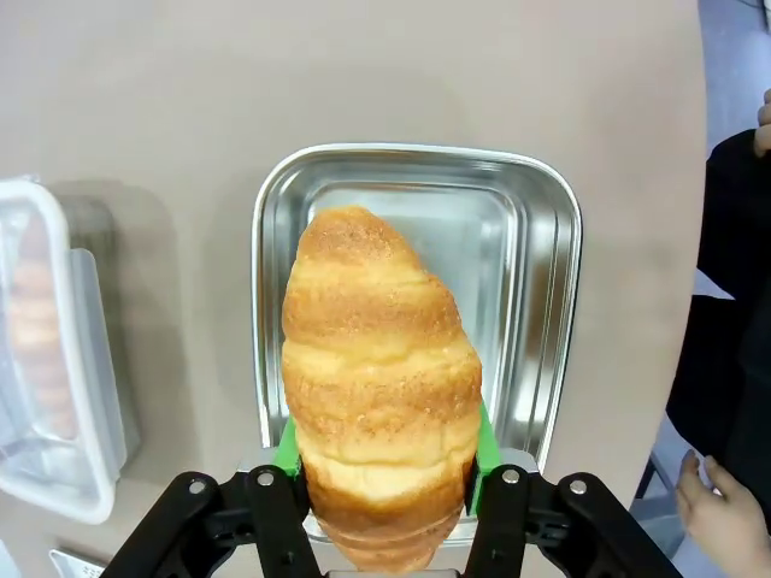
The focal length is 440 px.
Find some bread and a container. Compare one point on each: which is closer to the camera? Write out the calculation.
Bread: at (381, 366), depth ≈ 9.9 cm
Container: at (490, 219), depth ≈ 20.7 cm
Comparison: 9.9 < 20.7
Closer: bread
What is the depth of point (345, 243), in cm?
10.5
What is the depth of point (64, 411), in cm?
21.2
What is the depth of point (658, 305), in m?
0.222
